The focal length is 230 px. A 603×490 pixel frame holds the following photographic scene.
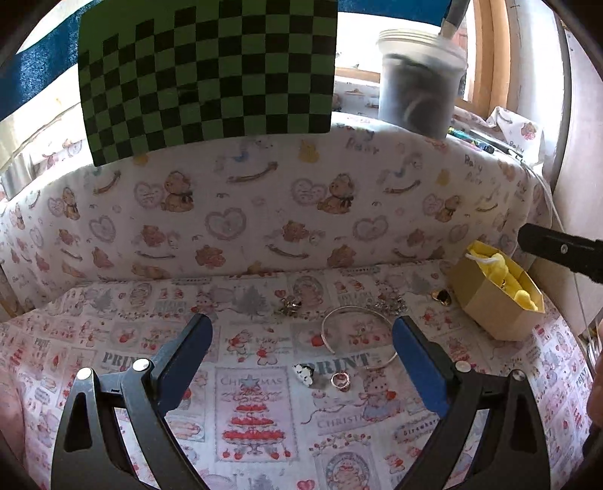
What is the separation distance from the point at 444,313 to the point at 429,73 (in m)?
0.227

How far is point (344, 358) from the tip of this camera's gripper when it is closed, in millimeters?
65

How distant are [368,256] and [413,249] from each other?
0.188 ft

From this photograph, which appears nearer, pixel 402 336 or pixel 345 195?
pixel 402 336

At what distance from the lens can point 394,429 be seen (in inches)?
4.43

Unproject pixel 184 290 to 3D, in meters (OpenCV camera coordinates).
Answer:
(-0.112, 0.038, 0.203)

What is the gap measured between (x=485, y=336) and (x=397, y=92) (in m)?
0.245

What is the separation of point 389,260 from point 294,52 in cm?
21.9

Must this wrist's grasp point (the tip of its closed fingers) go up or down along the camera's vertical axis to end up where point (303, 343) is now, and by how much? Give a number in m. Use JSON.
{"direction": "down", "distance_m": 0.037}

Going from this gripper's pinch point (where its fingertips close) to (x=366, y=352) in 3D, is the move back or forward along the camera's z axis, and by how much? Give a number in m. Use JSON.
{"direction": "forward", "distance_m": 0.034}

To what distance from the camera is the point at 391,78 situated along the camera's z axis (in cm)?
15.8

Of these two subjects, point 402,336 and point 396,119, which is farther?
point 396,119

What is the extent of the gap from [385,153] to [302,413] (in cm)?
20.2

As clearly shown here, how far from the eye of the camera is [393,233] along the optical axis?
8.60 inches

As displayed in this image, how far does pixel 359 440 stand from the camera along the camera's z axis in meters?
0.110

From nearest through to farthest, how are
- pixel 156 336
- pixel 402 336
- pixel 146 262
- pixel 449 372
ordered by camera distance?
pixel 449 372 < pixel 402 336 < pixel 156 336 < pixel 146 262

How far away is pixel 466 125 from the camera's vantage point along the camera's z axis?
244mm

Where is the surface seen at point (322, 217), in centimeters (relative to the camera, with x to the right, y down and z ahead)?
(2.0, -3.0, 19.7)

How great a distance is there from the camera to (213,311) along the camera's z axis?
0.189 m

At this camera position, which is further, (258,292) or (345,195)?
(258,292)

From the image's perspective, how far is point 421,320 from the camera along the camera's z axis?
18.7 cm

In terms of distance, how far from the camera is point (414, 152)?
0.166 m

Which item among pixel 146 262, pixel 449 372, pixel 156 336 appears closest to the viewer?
pixel 449 372

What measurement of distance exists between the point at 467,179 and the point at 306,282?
0.646ft

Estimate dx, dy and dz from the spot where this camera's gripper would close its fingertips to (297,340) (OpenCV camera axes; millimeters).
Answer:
(-2, 35, 43)

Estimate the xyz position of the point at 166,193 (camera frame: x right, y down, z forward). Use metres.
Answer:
(-0.106, -0.046, 0.158)

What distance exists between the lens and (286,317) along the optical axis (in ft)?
0.624
